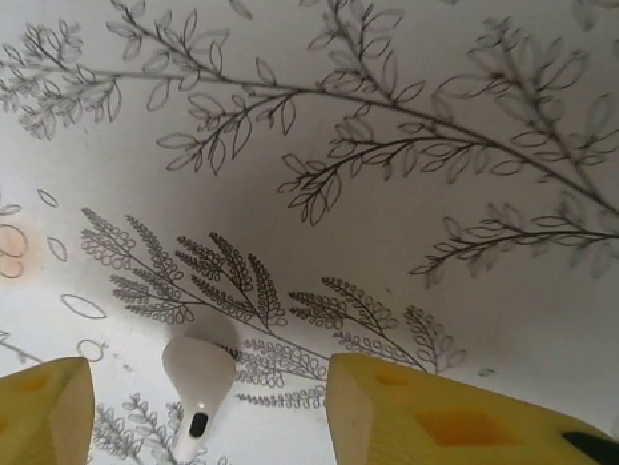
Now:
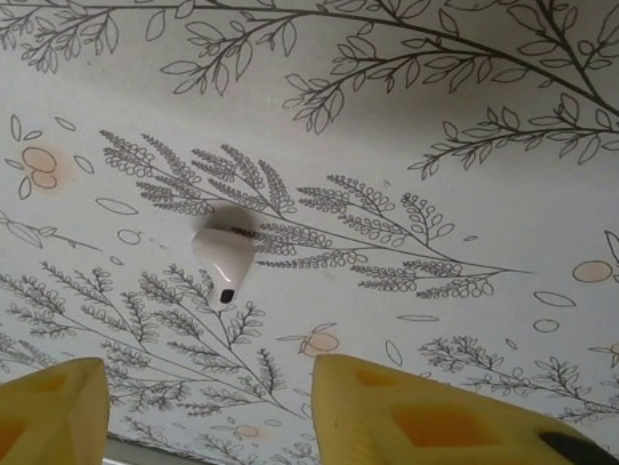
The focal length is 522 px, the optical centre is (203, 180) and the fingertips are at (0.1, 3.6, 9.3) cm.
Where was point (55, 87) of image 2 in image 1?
[46, 155]
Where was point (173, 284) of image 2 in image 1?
[132, 425]
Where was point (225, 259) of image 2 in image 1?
[200, 377]
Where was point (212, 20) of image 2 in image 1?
[214, 93]
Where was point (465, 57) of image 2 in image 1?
[460, 146]
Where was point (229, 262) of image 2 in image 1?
[205, 382]
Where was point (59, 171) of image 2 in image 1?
[28, 256]
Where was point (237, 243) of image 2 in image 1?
[216, 356]
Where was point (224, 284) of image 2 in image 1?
[196, 408]
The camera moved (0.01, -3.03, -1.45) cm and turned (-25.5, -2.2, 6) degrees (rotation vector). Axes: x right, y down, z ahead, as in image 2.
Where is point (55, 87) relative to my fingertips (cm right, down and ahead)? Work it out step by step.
In image 1: (46, 155)
Lens distortion: small
Without the rotation = (46, 155) rotated by (25.5, 2.2, -6) degrees = (35, -79)
Shift in y = -79 - 87 = -166 px
Pixels from centre = -79 - 180 = -259 px
Depth = (focal length * move down - pixels from centre * move ahead) / shift = (522 * (-3.03) - (-259) * (-1.45)) / (-166) = (-1581.66 - 375.55) / (-166) = -1957.21 / (-166) = 11.8 cm
Right of the camera = (x - centre x) * depth / focal length = (55 - 203) * 11.8 / 522 = -3.3 cm
Down from the camera = (y - centre y) * depth / focal length = (87 - 180) * 11.8 / 522 = -2.1 cm
From the fingertips = (right, down, depth) - fingertips = (-3.3, -2.1, 11.8) - (0.1, 3.6, 9.3) = (-3.4, -5.7, 2.5) cm
If I closed now, would that point be between the fingertips? no
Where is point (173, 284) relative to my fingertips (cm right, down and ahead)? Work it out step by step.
In image 1: (132, 425)
Lens distortion: small
Without the rotation = (132, 425) rotated by (25.5, 2.2, -6) degrees = (170, 181)
Shift in y = 181 - 284 = -103 px
Pixels from centre = 181 - 180 = 1 px
Depth = (focal length * move down - pixels from centre * move ahead) / shift = (522 * (-3.03) - 1 * (-1.45)) / (-103) = (-1581.66 - (-1.45)) / (-103) = -1580.21 / (-103) = 15.3 cm
Right of the camera = (x - centre x) * depth / focal length = (173 - 203) * 15.3 / 522 = -0.9 cm
Down from the camera = (y - centre y) * depth / focal length = (284 - 180) * 15.3 / 522 = 3.0 cm
From the fingertips = (right, down, depth) - fingertips = (-0.9, 3.0, 15.3) - (0.1, 3.6, 9.3) = (-1.0, -0.6, 6.0) cm
If I closed now, would that point be between the fingertips? no
